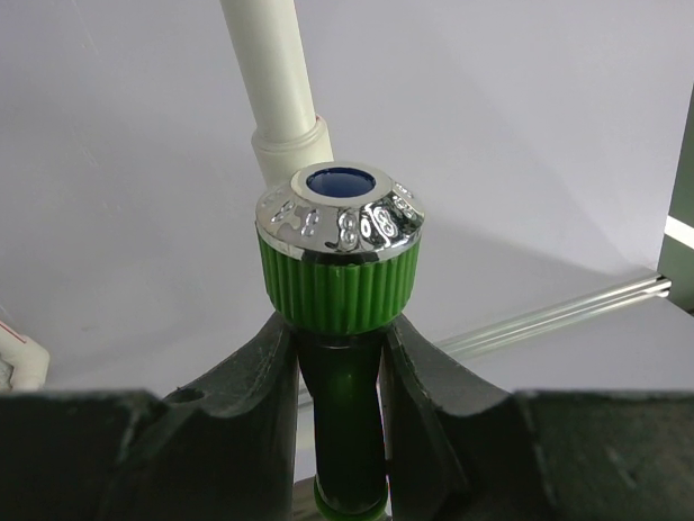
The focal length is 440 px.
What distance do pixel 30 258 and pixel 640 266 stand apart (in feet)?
2.855

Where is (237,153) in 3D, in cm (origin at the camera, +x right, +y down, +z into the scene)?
(-12.3, -12.1, 49.6)

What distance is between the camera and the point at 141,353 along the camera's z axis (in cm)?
59.0

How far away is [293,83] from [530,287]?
23.59 inches

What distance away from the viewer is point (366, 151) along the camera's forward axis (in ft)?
1.714

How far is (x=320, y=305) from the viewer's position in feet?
0.328

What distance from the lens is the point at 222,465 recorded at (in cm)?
5.3

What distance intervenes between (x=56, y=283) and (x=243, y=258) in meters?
0.218

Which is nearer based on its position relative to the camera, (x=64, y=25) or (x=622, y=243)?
(x=64, y=25)

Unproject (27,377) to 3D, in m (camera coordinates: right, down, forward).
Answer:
(-0.388, 0.142, 0.528)

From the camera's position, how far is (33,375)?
53.0 cm

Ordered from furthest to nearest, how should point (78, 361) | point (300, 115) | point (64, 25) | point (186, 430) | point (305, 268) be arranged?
point (78, 361) > point (64, 25) > point (300, 115) > point (305, 268) > point (186, 430)

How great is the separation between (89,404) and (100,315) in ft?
1.949

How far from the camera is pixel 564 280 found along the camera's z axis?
693 mm

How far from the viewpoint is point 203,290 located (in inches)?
22.42

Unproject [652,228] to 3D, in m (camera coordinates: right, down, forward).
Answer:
(0.480, -0.049, 0.685)

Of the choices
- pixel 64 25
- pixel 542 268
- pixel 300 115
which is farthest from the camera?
pixel 542 268

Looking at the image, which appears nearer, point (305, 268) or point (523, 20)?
point (305, 268)

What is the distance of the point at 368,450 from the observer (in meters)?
0.120

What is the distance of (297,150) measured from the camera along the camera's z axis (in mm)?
195

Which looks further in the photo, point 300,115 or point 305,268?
point 300,115

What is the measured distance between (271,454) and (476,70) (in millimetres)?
526

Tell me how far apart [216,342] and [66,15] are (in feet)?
1.338
